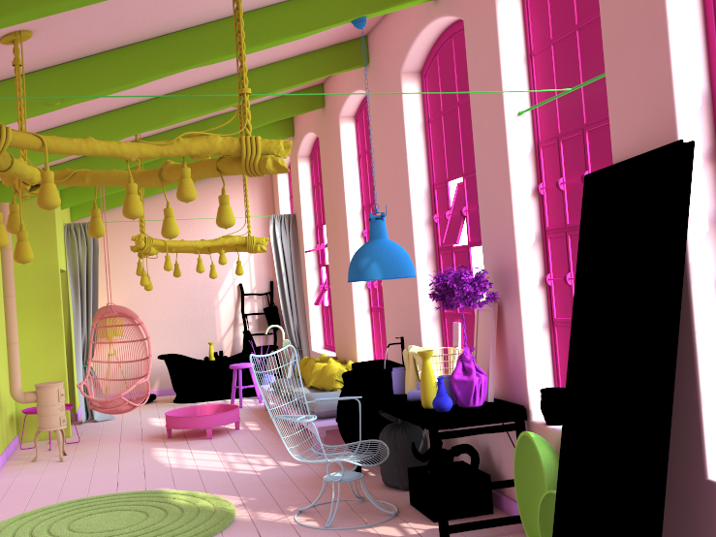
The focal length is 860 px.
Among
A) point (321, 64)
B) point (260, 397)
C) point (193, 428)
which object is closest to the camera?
point (321, 64)

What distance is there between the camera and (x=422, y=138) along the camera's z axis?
7.73 meters

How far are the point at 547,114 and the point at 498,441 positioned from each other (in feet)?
7.60

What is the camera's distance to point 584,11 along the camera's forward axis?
5.07m

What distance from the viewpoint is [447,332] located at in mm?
7650

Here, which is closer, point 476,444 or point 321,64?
point 476,444

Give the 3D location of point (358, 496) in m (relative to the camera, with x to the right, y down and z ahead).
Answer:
(0.00, 1.73, 6.57)

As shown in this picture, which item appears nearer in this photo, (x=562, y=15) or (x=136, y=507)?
(x=562, y=15)

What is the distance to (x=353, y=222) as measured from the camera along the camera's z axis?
32.6ft

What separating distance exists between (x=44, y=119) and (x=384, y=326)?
4.20m

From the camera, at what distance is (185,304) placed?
14.2 m

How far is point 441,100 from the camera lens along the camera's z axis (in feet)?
24.2

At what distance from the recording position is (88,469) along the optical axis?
856 centimetres

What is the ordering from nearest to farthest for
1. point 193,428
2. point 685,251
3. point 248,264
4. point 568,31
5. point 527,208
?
point 685,251 → point 568,31 → point 527,208 → point 193,428 → point 248,264

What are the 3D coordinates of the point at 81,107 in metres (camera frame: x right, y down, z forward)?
(-2.41, -1.41, 7.36)

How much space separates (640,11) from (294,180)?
8.90 m

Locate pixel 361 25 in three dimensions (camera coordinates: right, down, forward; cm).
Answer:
(3, -184, 649)

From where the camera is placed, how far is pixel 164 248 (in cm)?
1047

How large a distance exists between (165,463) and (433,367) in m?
3.60

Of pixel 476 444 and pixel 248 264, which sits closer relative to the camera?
pixel 476 444

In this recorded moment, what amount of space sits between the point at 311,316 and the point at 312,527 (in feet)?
21.3

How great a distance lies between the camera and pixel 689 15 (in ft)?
13.2

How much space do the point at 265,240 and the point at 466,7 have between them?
443cm
